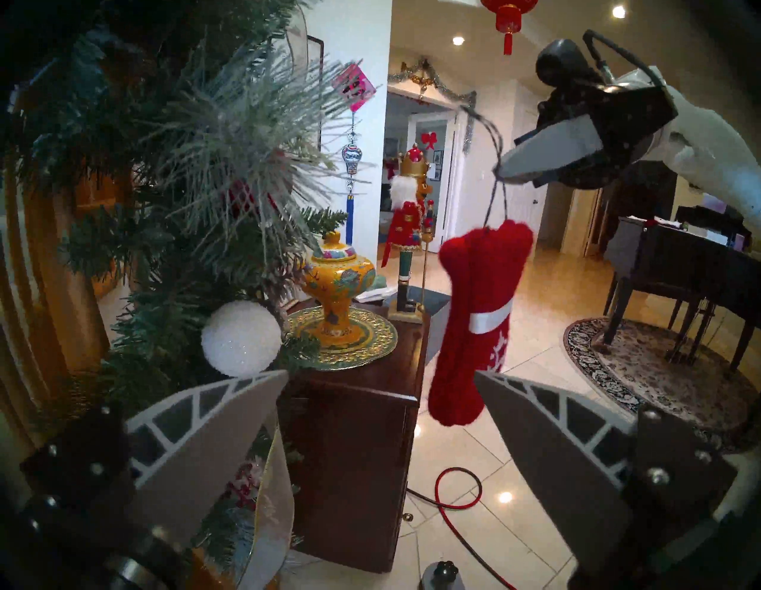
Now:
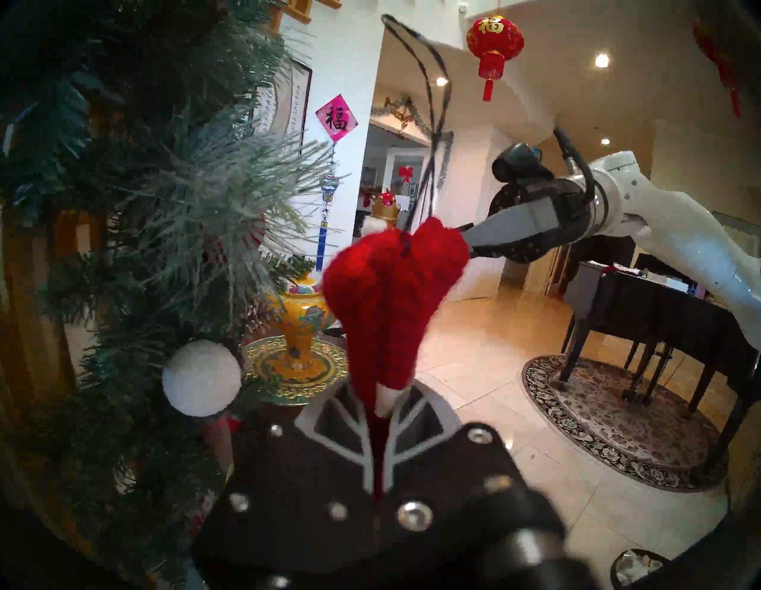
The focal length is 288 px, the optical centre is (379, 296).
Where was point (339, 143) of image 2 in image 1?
[358, 113]
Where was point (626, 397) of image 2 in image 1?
[670, 358]
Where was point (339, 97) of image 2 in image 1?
[354, 65]
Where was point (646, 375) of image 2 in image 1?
[690, 334]
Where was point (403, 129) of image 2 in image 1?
[423, 93]
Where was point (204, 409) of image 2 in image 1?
[245, 367]
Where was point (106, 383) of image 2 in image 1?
[141, 339]
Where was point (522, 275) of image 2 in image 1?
[558, 236]
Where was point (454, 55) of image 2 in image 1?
[469, 12]
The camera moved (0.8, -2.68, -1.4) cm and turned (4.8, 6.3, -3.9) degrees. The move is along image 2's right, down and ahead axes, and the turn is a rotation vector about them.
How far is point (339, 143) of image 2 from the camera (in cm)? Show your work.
Same point in image 1: (358, 113)
Lens distortion: too large to triangulate
Depth by eye ≈ 174.7 cm
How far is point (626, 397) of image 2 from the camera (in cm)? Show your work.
Same point in image 1: (670, 358)
Lens distortion: too large to triangulate
Depth by eye ≈ 190.2 cm
